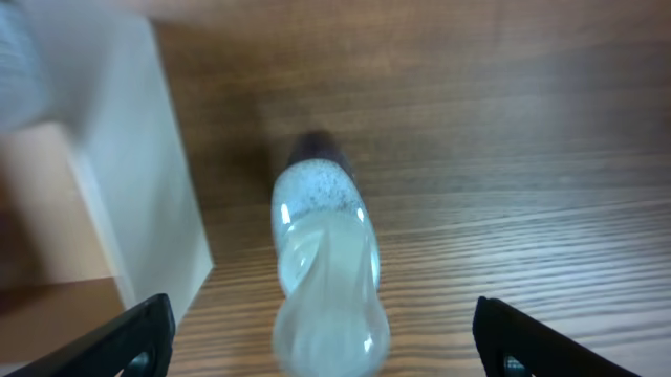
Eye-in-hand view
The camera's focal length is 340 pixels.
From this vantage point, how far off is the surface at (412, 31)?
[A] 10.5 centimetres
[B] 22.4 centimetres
[B]

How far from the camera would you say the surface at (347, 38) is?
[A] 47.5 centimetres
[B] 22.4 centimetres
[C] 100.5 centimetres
[B]

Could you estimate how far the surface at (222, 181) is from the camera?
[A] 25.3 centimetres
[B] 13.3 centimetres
[A]

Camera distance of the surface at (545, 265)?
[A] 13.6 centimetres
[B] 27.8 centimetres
[B]

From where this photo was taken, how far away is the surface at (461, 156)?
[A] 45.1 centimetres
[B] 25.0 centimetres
[B]

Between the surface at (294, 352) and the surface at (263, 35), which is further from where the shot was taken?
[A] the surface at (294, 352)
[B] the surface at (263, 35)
[B]

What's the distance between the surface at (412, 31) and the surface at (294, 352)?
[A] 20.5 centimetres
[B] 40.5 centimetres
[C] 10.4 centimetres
[A]

